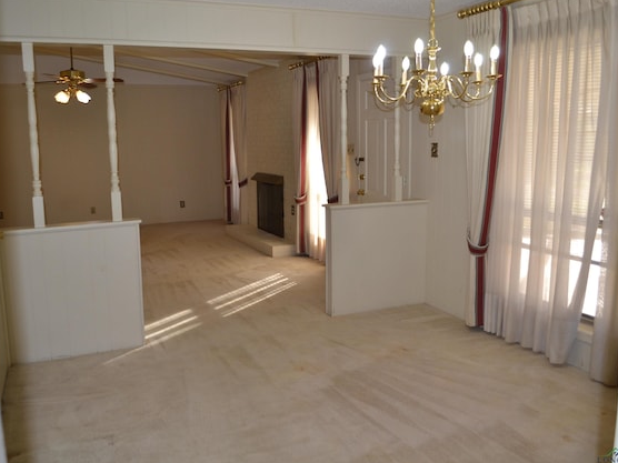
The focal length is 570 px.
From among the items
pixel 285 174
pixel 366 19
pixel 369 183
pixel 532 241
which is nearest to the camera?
pixel 532 241

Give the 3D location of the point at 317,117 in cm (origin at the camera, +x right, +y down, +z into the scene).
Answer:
(10, -138, 695)

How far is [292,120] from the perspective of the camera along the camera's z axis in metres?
7.51

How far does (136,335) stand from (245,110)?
216 inches

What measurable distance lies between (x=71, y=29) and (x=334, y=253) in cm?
277

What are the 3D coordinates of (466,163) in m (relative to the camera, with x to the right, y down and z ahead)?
(1.30, -0.56, 4.80)

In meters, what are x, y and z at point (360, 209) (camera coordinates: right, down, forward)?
(0.47, -0.20, 5.22)

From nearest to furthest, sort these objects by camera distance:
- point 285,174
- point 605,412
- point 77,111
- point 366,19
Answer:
point 605,412
point 366,19
point 285,174
point 77,111

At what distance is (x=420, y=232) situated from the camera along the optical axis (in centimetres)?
550

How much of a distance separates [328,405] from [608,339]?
1.79 metres

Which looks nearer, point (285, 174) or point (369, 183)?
point (369, 183)

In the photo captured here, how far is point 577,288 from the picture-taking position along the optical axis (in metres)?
3.83

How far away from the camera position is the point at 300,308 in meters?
5.39

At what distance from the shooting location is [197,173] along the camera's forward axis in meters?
10.7

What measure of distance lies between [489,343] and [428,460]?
181 centimetres

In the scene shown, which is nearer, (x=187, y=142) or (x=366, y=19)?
(x=366, y=19)

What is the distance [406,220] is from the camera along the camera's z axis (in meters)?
5.41

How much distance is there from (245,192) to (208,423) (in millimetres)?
6629

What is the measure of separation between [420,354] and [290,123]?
4292 millimetres

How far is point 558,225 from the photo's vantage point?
3953mm

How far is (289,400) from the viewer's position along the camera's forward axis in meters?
3.53

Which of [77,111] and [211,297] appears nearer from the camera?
[211,297]

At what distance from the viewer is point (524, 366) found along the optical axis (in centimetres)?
401
